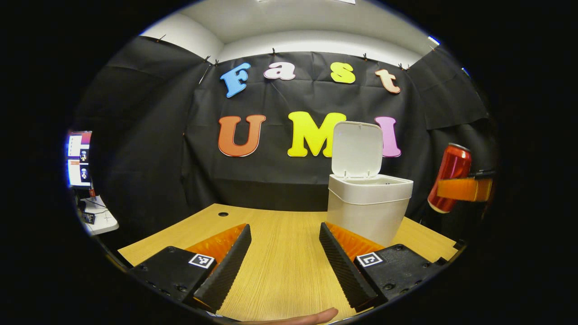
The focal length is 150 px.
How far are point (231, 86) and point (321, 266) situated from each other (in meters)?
1.270

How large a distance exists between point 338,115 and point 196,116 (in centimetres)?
99.0

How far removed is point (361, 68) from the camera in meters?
0.846

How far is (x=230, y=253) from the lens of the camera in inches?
3.35

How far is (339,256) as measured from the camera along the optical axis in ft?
0.275

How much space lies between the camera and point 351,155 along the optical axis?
45.8 cm

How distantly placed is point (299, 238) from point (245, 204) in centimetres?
47.0

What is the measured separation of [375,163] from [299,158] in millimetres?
479

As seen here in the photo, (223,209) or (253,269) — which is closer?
(253,269)

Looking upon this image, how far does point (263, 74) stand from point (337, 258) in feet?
4.001

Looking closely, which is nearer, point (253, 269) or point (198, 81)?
point (253, 269)

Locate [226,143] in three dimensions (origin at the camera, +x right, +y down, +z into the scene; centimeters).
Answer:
(-39.5, -16.4, 87.1)

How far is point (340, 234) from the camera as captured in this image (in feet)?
0.390

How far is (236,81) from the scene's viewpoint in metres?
0.875

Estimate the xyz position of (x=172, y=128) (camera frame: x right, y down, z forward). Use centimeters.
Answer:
(-76.2, -28.4, 70.5)

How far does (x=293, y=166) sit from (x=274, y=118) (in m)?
0.375

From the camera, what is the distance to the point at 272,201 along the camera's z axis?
2.698 feet

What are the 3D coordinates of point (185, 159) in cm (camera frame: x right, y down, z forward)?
(-70.2, -5.0, 81.6)

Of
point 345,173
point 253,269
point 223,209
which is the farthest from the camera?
point 223,209

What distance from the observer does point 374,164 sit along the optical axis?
45.7 cm

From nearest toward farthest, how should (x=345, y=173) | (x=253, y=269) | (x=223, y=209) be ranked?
(x=253, y=269)
(x=345, y=173)
(x=223, y=209)

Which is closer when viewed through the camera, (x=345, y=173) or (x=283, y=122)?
(x=345, y=173)

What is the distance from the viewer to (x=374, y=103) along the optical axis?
812 millimetres
